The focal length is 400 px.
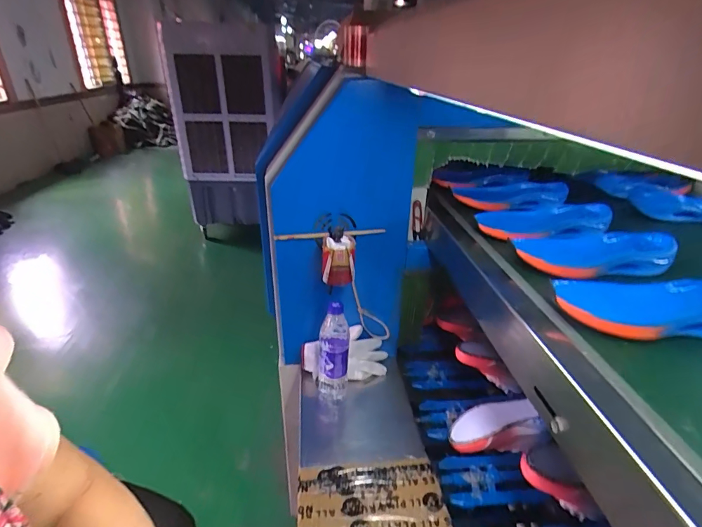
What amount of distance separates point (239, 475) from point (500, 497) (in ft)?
4.221

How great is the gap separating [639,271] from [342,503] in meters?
0.594

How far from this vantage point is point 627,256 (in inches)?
22.47

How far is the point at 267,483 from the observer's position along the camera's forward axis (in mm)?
1598

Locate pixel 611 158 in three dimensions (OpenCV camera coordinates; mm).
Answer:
(558, -225, 850)

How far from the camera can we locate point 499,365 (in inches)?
33.65

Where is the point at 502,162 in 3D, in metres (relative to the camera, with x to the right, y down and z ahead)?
(0.316, -0.210, 0.827)

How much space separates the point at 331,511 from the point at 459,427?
30.3cm

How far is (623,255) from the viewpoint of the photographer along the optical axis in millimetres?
570

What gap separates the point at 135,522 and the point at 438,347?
944 millimetres

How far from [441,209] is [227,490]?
1481mm

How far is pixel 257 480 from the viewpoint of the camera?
1618mm

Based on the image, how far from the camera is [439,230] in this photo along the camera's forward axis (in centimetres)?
82.9

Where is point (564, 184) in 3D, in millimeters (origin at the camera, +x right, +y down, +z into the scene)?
(447, -165, 828)

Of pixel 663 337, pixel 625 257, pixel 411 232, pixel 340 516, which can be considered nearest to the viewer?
pixel 663 337

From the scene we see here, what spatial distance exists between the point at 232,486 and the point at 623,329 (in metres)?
1.659

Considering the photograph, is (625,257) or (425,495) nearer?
(625,257)

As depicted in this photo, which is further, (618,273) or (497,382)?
(497,382)

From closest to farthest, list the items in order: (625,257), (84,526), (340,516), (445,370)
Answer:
(84,526), (625,257), (340,516), (445,370)

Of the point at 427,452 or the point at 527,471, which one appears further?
the point at 427,452

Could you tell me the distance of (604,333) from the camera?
17.90 inches

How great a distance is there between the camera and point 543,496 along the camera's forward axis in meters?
0.689

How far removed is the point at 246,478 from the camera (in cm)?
164.0
